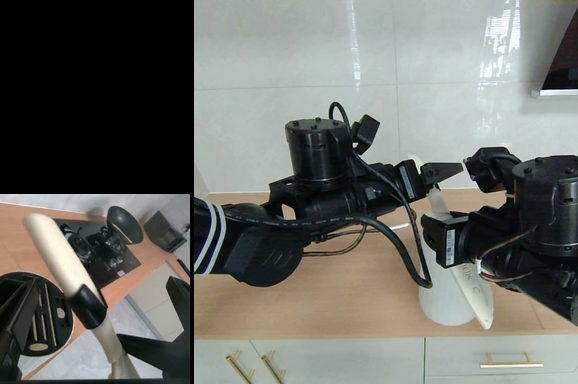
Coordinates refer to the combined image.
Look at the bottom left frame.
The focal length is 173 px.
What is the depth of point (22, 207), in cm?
74.1
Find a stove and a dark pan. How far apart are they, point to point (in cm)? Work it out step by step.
Stove: pixel (81, 243), depth ≈ 77.6 cm
Dark pan: pixel (126, 223), depth ≈ 108.6 cm
Offset in the image plane ≈ 34.5 cm
Depth offset = 108.6 − 77.6 = 31.0 cm
Straight-line distance = √(offset in the image plane² + depth offset²) = √(34.5² + 31.0²) = 46.4 cm
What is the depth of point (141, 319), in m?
2.223
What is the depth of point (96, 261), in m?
0.836
